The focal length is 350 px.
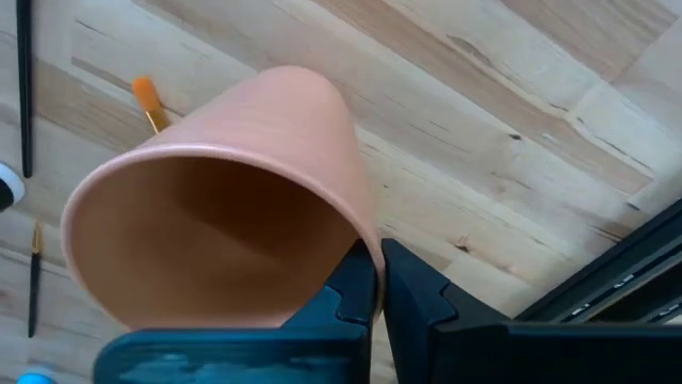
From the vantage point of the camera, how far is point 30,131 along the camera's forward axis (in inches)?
7.70

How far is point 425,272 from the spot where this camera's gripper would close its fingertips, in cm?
3.0

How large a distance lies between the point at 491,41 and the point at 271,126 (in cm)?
13.1

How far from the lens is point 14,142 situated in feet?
0.655

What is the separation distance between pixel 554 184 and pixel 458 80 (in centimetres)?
9.5

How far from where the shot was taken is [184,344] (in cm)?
3.5

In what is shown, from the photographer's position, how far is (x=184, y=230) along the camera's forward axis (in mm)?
130

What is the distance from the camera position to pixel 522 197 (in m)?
0.220

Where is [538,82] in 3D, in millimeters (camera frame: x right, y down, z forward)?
(98, -58, 178)

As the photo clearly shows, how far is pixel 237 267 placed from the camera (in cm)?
14.0

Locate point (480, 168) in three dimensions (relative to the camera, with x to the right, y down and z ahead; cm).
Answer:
(7.8, -1.6, 20.8)

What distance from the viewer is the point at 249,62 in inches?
6.82

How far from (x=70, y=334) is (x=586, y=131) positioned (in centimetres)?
43.2

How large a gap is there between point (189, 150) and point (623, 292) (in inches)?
11.75

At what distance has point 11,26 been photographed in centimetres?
16.5

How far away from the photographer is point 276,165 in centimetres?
7.3

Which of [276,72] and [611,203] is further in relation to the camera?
[611,203]

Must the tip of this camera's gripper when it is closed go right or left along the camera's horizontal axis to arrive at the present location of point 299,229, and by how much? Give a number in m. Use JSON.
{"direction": "left", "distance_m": 0.033}

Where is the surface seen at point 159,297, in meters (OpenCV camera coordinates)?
(-0.062, 0.034, 0.113)

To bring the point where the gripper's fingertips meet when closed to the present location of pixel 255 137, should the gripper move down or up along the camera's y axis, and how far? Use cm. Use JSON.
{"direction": "up", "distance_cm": 3.2}

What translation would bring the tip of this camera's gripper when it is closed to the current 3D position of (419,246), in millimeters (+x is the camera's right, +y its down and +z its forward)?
(39, 19, 136)

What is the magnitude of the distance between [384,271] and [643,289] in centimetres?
26.4

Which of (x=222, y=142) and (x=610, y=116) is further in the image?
(x=610, y=116)

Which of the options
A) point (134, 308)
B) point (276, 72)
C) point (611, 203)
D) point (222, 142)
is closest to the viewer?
point (222, 142)

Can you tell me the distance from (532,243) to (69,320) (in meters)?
0.382

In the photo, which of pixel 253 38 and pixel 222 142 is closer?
pixel 222 142

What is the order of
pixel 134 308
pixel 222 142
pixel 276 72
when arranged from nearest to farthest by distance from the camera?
pixel 222 142
pixel 134 308
pixel 276 72
